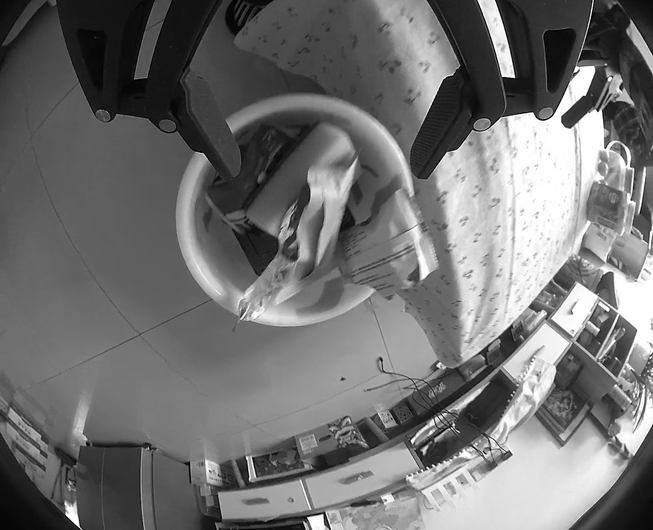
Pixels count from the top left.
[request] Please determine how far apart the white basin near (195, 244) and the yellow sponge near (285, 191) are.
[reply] ~80 millimetres.
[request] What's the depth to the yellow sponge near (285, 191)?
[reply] ~165 millimetres.
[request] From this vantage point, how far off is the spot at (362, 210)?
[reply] ~258 millimetres.
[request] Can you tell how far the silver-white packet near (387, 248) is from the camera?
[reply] ~199 millimetres.
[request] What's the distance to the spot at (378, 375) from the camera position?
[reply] ~834 millimetres.
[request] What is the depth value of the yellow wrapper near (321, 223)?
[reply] ~182 millimetres.
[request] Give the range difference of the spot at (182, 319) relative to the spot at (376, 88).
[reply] ~344 millimetres.
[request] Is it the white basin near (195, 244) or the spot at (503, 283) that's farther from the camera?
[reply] The spot at (503, 283).
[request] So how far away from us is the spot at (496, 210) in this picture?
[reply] ~234 millimetres.
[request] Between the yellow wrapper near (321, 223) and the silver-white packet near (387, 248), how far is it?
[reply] ~58 millimetres.
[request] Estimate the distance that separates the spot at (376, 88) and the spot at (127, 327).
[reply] ~731 millimetres.
